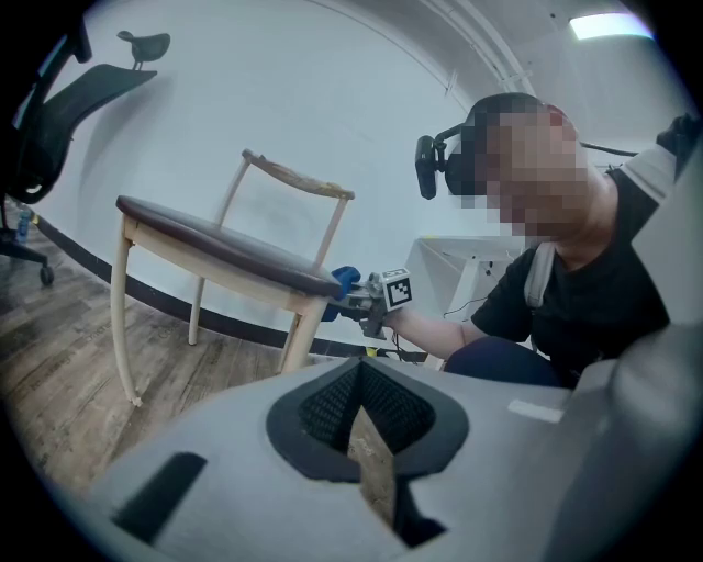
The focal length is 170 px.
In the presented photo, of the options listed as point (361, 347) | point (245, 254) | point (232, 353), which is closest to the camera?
point (245, 254)

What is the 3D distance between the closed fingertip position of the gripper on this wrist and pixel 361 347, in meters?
0.833

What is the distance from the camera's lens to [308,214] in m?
0.641

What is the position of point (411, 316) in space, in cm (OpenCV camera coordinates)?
(12.8, 8.4, 35.7)

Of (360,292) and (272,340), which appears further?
(272,340)

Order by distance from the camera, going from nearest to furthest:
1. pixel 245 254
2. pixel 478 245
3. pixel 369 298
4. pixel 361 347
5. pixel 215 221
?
pixel 245 254, pixel 369 298, pixel 215 221, pixel 478 245, pixel 361 347

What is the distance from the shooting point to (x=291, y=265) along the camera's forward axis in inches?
7.55

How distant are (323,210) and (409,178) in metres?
0.520

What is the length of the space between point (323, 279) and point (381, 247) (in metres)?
0.658

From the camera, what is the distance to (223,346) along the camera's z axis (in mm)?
510

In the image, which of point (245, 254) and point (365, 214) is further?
point (365, 214)

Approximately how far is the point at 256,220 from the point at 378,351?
91.1cm

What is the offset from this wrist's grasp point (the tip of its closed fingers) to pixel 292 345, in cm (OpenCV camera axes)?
(-9.4, 3.8, 10.3)

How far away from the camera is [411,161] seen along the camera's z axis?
30.78 inches

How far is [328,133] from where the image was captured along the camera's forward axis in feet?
1.947

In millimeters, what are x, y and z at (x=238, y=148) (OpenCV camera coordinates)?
(-459, -522, 471)

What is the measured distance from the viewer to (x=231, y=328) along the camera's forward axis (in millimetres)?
585

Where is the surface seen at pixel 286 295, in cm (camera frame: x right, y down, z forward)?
(-8.4, 2.0, 19.3)

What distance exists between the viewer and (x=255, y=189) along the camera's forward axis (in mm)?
539

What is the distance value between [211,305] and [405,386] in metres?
0.768

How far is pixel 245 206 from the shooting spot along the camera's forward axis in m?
0.538

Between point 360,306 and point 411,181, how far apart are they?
2.676ft

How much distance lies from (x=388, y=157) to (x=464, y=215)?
71.1 centimetres

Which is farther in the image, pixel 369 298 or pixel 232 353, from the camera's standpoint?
pixel 232 353

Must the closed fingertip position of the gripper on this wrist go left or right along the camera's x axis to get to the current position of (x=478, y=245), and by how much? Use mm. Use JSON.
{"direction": "right", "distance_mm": 518}

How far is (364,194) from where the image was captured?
2.360ft

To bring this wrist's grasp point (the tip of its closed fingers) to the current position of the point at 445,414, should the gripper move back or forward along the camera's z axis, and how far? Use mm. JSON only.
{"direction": "back", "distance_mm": 64}
